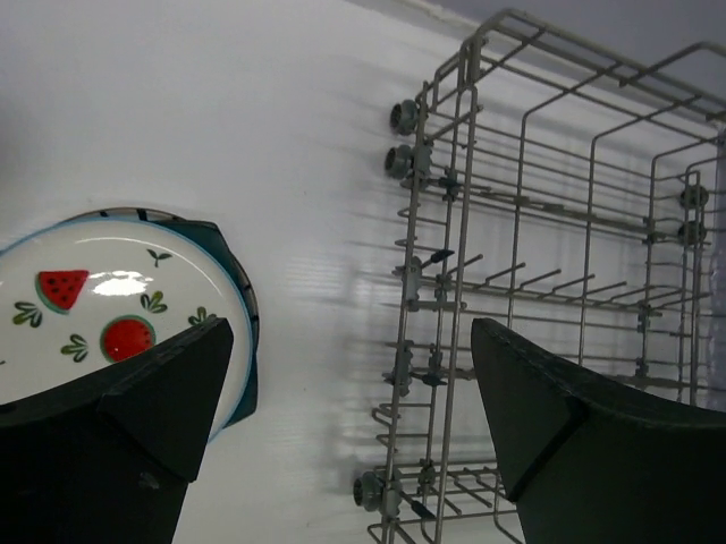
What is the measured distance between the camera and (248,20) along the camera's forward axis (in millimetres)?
412

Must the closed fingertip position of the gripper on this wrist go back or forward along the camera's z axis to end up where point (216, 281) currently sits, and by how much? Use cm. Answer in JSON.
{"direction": "forward", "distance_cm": 21.9}

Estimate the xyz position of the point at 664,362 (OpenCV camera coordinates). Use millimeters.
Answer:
(395, 111, 582)

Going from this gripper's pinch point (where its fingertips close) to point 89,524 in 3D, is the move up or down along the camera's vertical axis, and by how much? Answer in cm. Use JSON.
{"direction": "down", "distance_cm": 2.7}

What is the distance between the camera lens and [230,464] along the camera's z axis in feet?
1.319

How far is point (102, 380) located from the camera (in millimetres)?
92

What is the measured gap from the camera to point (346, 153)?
448mm

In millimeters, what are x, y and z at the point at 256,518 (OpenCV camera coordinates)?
(-102, 224, 410)

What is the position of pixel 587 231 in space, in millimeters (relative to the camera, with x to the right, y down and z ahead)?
(279, -59, 557)

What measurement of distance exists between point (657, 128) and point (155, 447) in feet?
2.406

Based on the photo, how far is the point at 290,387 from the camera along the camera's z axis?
1.391 ft

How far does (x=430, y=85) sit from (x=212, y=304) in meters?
0.271

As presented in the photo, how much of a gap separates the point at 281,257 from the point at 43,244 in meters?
0.186

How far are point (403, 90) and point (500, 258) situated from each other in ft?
0.712

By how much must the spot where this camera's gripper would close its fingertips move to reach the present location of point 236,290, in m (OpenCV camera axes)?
(-0.104, -0.006, 0.225)

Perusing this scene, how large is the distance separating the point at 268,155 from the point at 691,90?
1.317 ft

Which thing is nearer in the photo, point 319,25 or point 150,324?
point 150,324

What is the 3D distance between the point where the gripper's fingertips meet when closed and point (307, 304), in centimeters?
28.6

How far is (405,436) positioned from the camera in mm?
460

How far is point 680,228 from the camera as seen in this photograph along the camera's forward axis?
0.620 meters

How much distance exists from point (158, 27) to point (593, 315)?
0.572m

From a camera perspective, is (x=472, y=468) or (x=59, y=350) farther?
(x=472, y=468)

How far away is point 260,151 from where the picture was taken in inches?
16.35

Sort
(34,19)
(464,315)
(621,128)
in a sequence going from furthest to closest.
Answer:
(621,128), (464,315), (34,19)

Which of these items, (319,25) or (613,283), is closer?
(319,25)

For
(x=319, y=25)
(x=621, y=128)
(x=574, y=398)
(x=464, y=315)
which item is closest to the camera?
(x=574, y=398)

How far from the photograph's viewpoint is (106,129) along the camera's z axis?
36.7 centimetres
